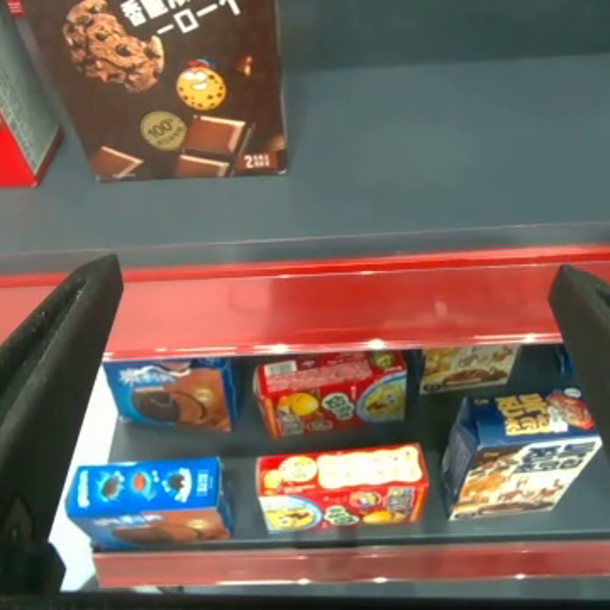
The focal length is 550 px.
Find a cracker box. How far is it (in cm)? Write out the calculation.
Location: (361, 485)
Edge pixels: (258, 496), (427, 482)
Size in the image = sqrt((427 - 258)**2 + (496 - 482)**2) = 170 px
Physical size ~ 14.1 cm
Distance = focal length * physical size / size in the image = 550 * 14.1 / 170 = 45.6 cm
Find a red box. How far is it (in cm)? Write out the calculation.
Location: (322, 392)
Edge pixels: (257, 400), (405, 381)
Size in the image = sqrt((405 - 257)**2 + (400 - 381)**2) = 149 px
Physical size ~ 14.2 cm
Distance = focal length * physical size / size in the image = 550 * 14.2 / 149 = 52.4 cm
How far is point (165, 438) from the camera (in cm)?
57.2
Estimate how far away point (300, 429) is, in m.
0.56
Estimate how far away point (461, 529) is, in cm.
49.2
